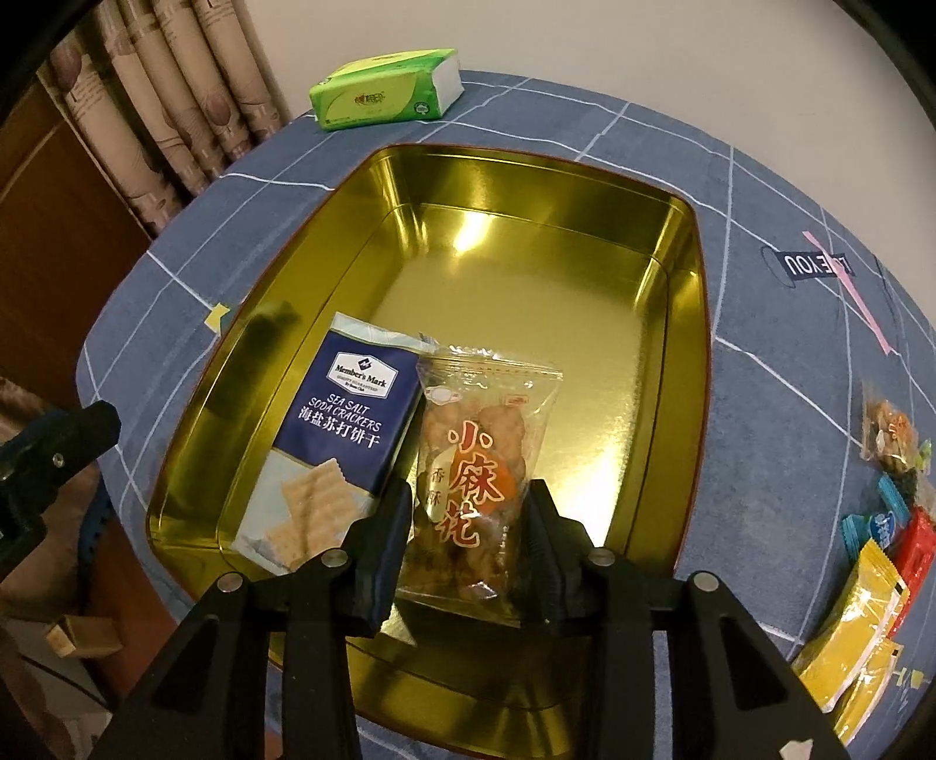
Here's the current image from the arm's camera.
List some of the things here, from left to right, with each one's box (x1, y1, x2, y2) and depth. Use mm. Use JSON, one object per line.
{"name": "gold metal tray", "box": [148, 145, 710, 758], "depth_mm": 176}
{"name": "blue cracker packet", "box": [232, 313, 438, 574], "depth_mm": 134}
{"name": "clear snack packet", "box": [398, 348, 562, 620], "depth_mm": 122}

